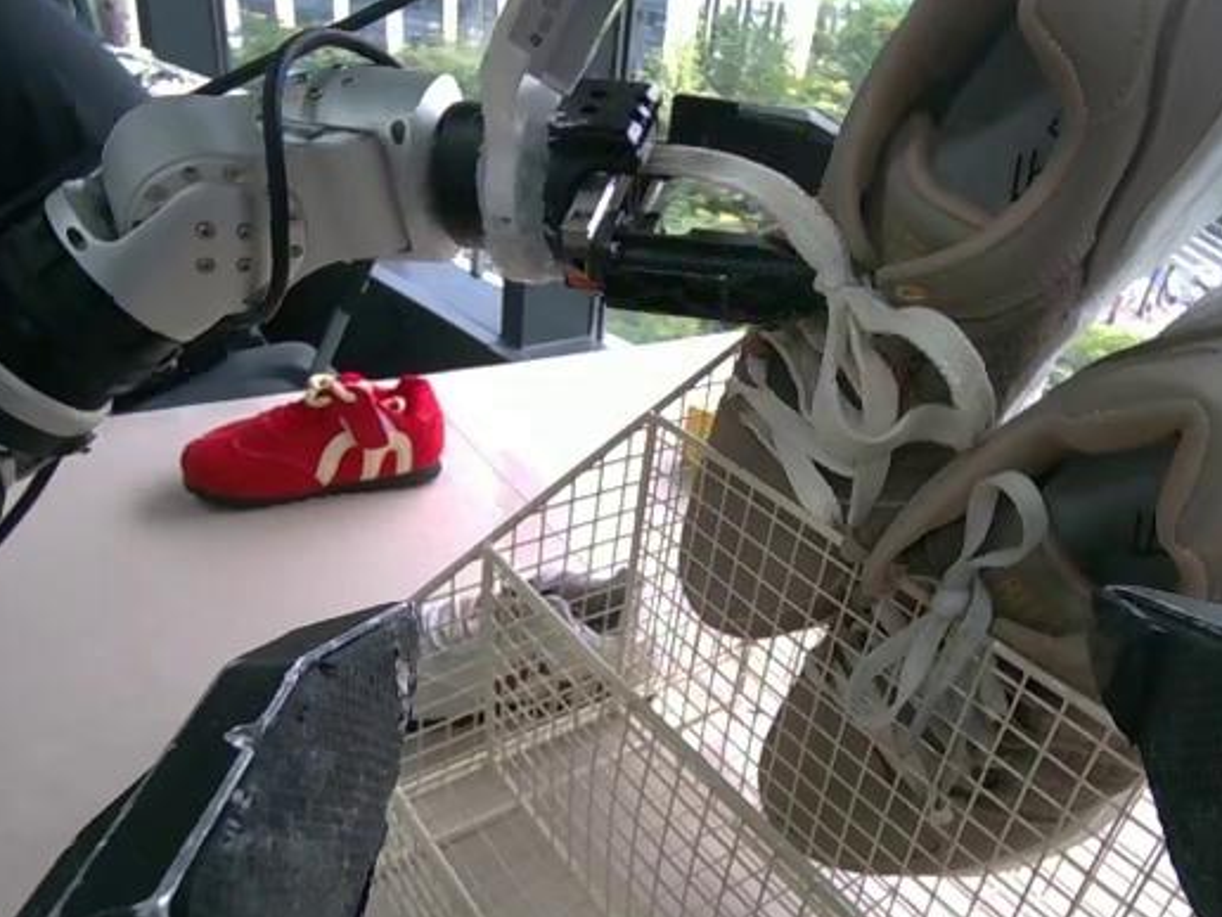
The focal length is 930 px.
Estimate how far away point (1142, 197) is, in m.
0.204
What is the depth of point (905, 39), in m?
0.224
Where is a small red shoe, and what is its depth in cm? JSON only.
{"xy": [316, 427], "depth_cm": 58.5}
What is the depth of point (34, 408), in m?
0.295
